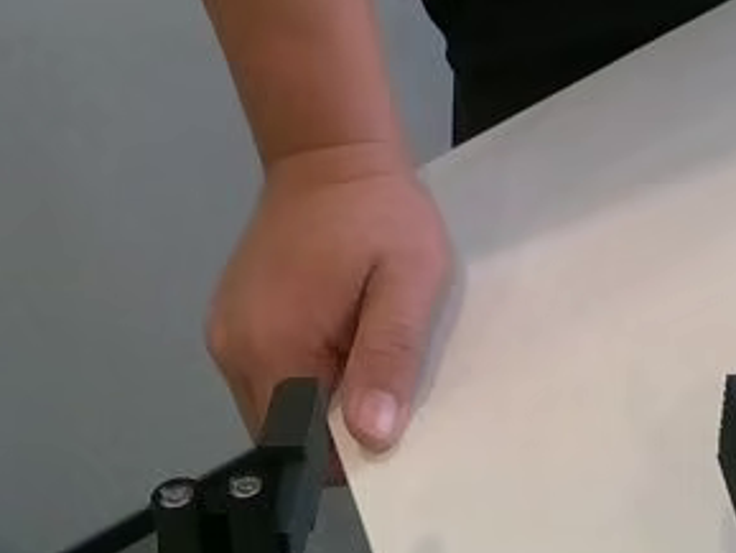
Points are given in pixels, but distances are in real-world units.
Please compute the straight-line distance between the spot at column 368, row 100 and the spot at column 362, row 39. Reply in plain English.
About 0.02 metres.
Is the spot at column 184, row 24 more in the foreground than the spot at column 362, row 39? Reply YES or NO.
NO
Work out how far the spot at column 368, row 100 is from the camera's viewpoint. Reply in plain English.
It's roughly 0.33 metres from the lens.
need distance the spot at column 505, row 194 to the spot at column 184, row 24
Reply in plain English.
I'd say 0.91 metres.
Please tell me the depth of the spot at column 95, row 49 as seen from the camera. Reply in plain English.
Somewhere near 1.20 metres.
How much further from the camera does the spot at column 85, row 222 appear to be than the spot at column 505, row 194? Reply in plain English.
Looks like 0.92 metres.
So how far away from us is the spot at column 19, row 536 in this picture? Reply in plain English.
1.55 metres from the camera.
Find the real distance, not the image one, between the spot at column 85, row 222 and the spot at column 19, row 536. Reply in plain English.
That's roughly 0.52 metres.
